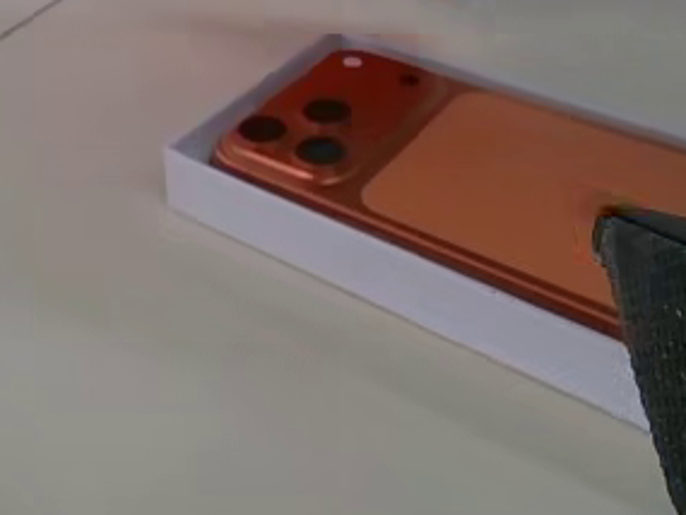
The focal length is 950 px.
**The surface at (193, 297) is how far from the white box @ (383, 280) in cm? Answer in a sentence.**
I'd say 4.8 centimeters.

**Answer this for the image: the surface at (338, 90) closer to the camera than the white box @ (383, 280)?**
nope

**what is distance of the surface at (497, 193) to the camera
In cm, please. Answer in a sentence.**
It's about 25.3 centimeters away.

